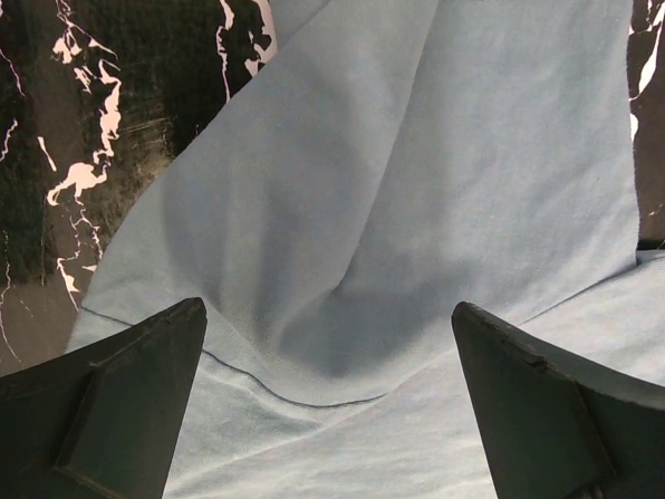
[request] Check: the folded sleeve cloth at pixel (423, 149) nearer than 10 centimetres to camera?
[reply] No.
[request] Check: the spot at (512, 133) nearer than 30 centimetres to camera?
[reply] Yes.
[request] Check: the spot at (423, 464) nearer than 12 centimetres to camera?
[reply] No.
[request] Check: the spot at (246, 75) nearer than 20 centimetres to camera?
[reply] Yes.
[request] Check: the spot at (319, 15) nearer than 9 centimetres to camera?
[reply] No.
